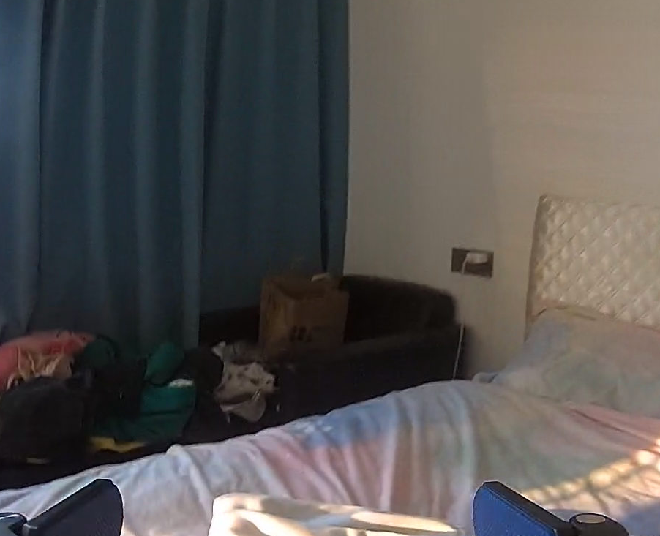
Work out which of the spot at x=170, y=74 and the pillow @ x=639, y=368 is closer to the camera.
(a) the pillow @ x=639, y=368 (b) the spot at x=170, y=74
(a)
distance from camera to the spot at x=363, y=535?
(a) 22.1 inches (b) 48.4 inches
(a)
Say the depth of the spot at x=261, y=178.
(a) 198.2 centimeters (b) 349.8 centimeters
(a)
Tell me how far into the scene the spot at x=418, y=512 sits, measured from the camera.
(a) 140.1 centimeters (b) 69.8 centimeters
(b)
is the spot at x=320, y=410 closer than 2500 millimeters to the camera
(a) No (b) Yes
(b)
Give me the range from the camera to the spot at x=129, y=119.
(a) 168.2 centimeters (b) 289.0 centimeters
(a)
